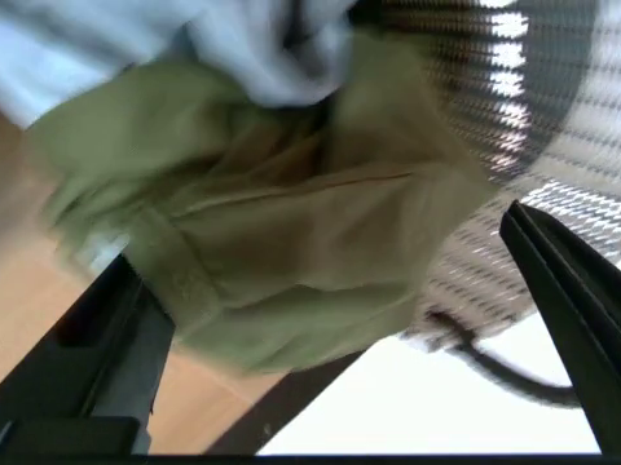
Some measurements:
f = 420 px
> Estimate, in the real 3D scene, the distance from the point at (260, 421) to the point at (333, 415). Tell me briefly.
The distance is about 13.7 centimetres.
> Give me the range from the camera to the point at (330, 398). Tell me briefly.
The camera is 75.5 centimetres from the point at (330, 398).
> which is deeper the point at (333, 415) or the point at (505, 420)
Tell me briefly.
The point at (333, 415), it's more distant.
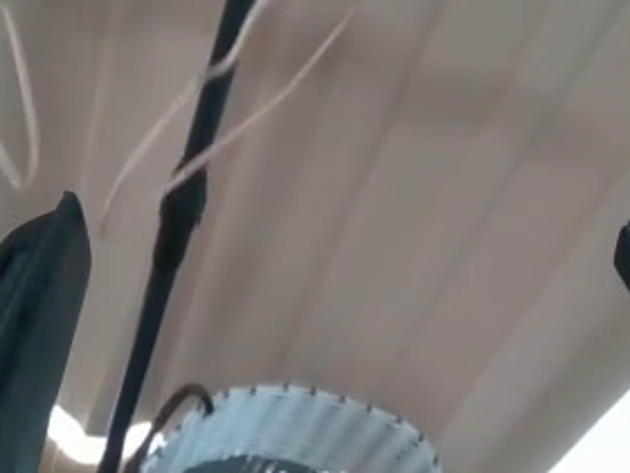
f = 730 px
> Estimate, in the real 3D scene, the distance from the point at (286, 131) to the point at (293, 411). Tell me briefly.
The distance is about 36.5 centimetres.
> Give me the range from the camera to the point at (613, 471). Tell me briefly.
The camera is 106.6 centimetres from the point at (613, 471).
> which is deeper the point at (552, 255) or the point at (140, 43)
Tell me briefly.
The point at (552, 255), it's more distant.
